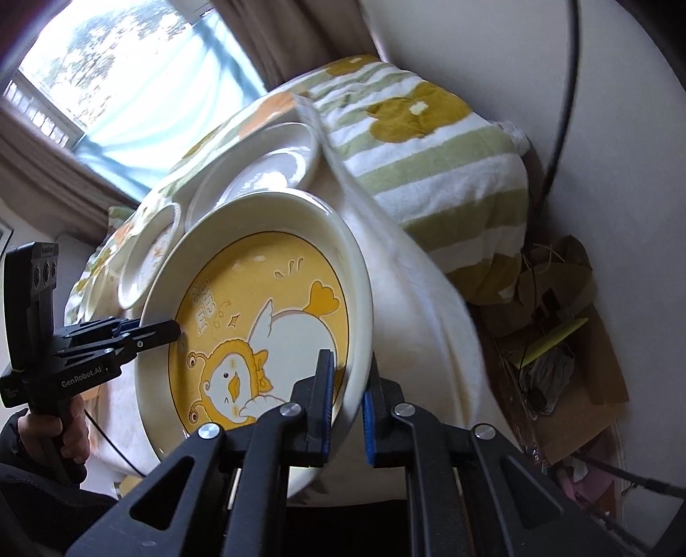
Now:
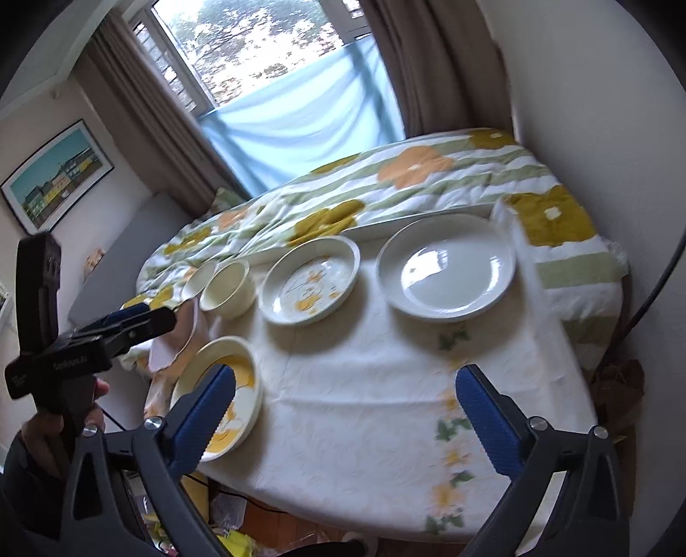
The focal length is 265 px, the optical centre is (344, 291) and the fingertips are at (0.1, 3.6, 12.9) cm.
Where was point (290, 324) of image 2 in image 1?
[133, 304]
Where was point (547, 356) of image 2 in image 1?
[369, 229]
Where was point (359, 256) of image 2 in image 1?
[180, 212]
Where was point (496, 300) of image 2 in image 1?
[300, 186]
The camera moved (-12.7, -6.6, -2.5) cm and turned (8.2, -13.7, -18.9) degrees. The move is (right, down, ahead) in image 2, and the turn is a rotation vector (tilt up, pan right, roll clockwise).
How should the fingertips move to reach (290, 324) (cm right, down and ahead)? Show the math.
Same point in image 1: (133, 304)
Lens distortion: too large to triangulate
Estimated depth ≈ 36.4 cm
Right of the camera ≈ -7.6 cm
Down from the camera ≈ 4.7 cm
Offset = (right, down, depth) - fingertips = (-7.6, 4.7, 36.4) - (0.1, 3.6, 12.9) = (-7.7, 1.1, 23.5) cm
Between the fingers? no
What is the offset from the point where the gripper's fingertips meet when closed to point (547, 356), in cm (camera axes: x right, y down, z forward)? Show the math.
Same point in image 1: (369, 229)
Lens distortion: too large to triangulate
Estimated depth ≈ 19.1 cm
Right of the camera ≈ 19.3 cm
Down from the camera ≈ 6.1 cm
Offset = (right, down, depth) - fingertips = (19.3, 6.1, 19.1) - (0.1, 3.6, 12.9) = (19.2, 2.5, 6.2) cm
Between the fingers? no
